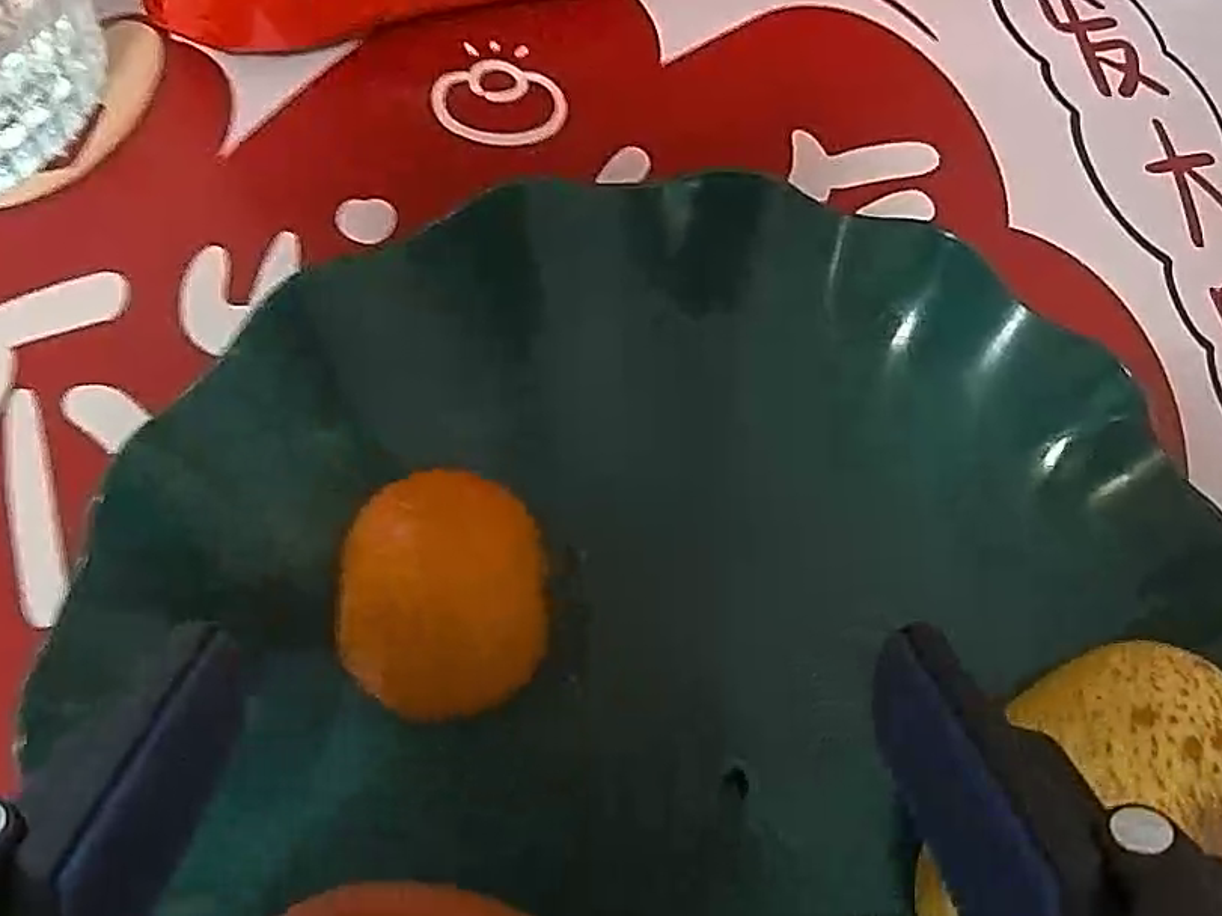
<question>how far between the orange at <440, 577> and the dark green fluted plate at <782, 434>
Round it. Say it as you would aloud.</question>
<answer>Eight centimetres.</answer>
<question>How broad is the orange at <440, 577>? Round it. Say it as you would aloud.</question>
<answer>Three centimetres.</answer>
<question>How far back from the lens is the dark green fluted plate at <782, 434>? Round it. Say it as you would aloud.</question>
<answer>Eighteen centimetres.</answer>
<question>distance from camera to the orange at <440, 577>? Round it. Say it as you would aloud.</question>
<answer>Fourteen centimetres.</answer>
